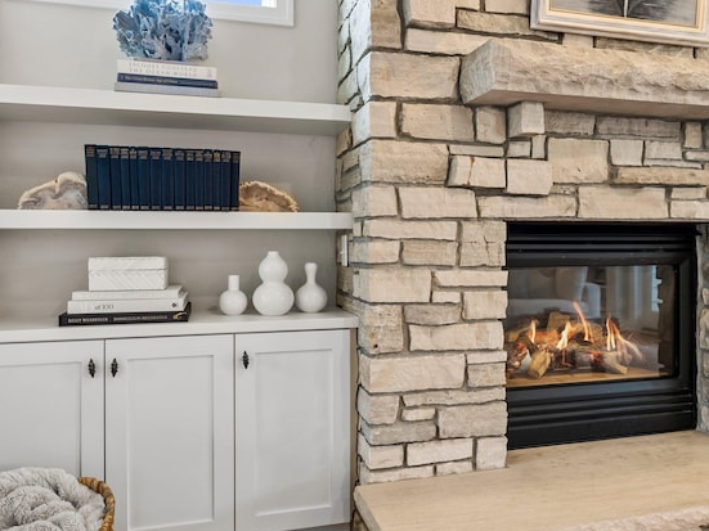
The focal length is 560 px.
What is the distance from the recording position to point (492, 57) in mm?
1666

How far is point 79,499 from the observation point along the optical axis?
156 centimetres

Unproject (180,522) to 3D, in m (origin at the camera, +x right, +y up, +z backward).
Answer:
(-0.57, -0.84, -1.82)

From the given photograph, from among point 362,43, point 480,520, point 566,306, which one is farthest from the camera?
point 566,306

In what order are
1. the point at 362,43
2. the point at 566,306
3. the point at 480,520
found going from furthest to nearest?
the point at 566,306
the point at 362,43
the point at 480,520

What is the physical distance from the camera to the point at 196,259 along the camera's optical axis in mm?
2147

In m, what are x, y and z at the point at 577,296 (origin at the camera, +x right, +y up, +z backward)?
(0.89, -0.12, -2.27)

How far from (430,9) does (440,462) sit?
58.8 inches

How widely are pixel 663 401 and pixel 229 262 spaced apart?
183 cm

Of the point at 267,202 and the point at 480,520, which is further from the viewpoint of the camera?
the point at 267,202

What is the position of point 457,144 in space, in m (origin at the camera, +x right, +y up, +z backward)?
(0.34, 0.40, -1.88)

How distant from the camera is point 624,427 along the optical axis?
226 cm

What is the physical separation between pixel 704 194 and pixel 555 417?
1007 mm

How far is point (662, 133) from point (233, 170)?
5.11ft

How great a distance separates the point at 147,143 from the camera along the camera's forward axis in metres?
2.08

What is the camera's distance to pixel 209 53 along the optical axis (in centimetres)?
214

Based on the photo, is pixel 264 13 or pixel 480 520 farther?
pixel 264 13

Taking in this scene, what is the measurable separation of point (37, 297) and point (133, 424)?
640mm

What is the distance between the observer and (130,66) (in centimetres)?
184

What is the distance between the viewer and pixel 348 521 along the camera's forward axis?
200 centimetres

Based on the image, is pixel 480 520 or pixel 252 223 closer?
pixel 480 520

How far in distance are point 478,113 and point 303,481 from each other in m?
1.39

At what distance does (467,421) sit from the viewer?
1923 millimetres
